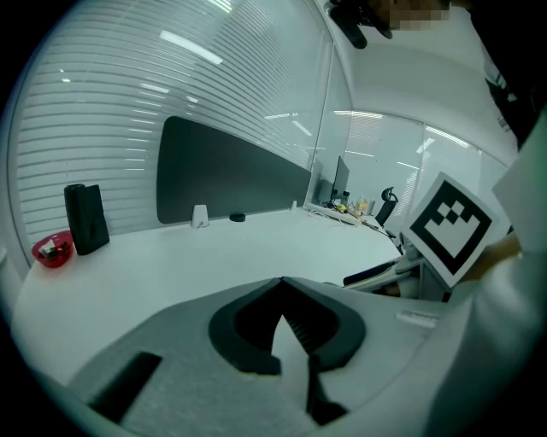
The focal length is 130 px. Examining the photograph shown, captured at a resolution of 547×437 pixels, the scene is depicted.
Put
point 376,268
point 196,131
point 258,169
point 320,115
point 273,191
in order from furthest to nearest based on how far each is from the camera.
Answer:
point 320,115 → point 273,191 → point 258,169 → point 196,131 → point 376,268

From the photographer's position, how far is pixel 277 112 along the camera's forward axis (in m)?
0.45

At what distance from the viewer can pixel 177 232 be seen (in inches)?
10.22

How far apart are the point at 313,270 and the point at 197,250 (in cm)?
23.5

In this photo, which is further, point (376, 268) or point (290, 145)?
point (290, 145)

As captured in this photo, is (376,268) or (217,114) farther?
(217,114)

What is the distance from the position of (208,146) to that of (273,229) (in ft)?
0.99

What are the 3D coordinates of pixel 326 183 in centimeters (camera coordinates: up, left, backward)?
(32.8, -52.1, -125.3)

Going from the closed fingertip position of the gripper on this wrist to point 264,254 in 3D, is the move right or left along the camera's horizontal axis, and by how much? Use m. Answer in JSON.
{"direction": "left", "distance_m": 0.031}

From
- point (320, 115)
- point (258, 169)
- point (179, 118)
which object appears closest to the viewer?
point (179, 118)

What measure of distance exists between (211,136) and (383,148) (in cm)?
209.3

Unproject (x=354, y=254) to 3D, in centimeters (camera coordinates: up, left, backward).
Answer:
(-11.8, -23.9, -34.6)

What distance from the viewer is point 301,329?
79 mm

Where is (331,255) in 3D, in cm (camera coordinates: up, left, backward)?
(-10.7, -14.9, -32.1)

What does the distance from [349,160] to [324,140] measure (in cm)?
101.0

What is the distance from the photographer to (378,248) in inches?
16.54

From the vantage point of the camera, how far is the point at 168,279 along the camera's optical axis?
0.14 meters

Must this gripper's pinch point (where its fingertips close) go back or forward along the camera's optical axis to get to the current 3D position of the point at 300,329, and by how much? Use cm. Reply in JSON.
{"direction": "back", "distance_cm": 3.0}

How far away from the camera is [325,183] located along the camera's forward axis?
1.23 meters

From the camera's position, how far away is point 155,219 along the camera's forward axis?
0.24 meters

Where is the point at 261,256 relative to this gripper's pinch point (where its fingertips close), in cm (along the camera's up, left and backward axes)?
(-3.2, 3.6, -15.3)

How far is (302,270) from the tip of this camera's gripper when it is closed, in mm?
152

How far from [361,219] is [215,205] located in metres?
0.98

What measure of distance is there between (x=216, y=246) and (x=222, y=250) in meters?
0.02

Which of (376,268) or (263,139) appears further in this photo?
(263,139)

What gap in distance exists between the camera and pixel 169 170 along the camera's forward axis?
21.9 centimetres

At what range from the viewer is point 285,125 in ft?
1.70
